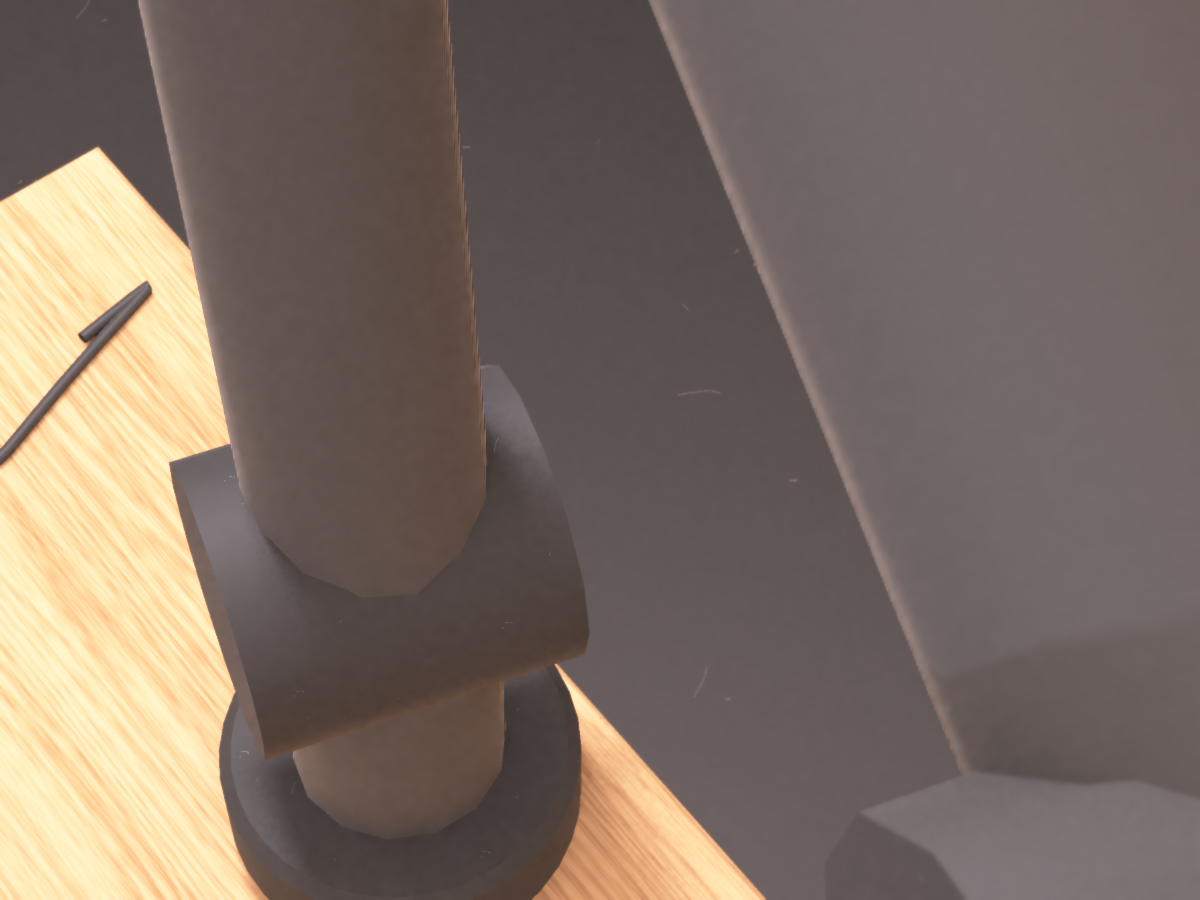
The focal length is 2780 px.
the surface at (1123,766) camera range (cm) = 22.5
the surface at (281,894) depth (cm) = 83.3
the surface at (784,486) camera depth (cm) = 171.3
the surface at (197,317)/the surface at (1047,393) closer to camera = surface at (1047,393)
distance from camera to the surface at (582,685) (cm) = 163.6
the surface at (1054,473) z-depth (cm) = 22.5
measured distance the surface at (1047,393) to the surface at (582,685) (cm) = 141.9
